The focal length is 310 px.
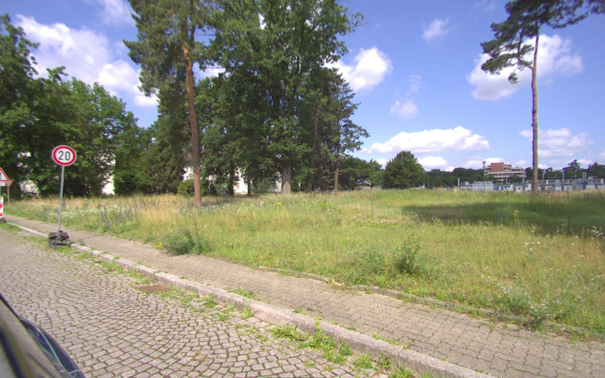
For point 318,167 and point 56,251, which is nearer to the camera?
point 56,251

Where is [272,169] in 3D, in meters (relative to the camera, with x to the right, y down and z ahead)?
(-2.88, -1.98, 35.45)

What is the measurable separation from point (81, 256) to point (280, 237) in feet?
18.0

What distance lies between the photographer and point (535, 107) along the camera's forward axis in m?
32.8

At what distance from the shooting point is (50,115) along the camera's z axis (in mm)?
33030

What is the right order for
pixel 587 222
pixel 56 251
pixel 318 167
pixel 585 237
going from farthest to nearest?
pixel 318 167
pixel 587 222
pixel 56 251
pixel 585 237

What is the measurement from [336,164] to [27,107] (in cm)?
6125

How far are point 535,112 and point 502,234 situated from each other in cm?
3199

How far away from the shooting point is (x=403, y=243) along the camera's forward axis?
7657 mm

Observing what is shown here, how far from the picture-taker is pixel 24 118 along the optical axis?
2685 centimetres

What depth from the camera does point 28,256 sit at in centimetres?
857

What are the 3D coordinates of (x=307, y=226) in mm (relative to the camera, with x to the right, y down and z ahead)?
(379, 1455, 12055)

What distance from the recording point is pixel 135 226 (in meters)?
11.0

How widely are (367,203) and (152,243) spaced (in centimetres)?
1690

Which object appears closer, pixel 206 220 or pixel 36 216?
pixel 206 220

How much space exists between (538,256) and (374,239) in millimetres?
3680

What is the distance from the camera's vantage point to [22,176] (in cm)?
3059

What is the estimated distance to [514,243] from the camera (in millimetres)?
7370

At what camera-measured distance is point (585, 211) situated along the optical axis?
50.3 feet

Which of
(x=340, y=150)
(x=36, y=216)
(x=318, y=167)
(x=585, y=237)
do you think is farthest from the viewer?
(x=340, y=150)

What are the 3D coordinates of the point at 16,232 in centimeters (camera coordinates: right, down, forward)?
(-1276, 197, 1424)

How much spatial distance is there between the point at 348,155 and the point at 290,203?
58130 mm

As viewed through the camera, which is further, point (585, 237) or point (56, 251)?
point (56, 251)
